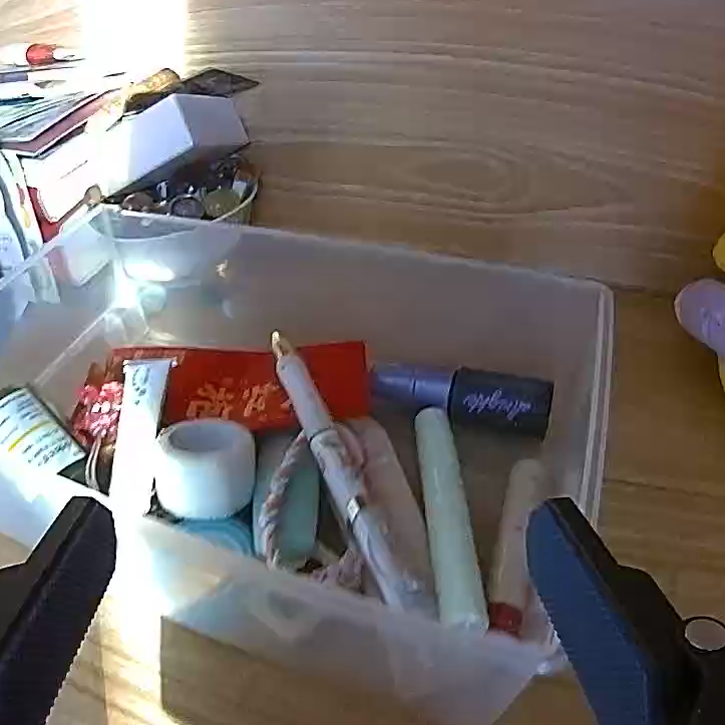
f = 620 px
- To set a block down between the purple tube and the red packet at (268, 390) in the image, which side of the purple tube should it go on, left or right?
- left
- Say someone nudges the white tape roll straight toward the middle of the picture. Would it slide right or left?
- right
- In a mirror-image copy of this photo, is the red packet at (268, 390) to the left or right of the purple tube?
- right
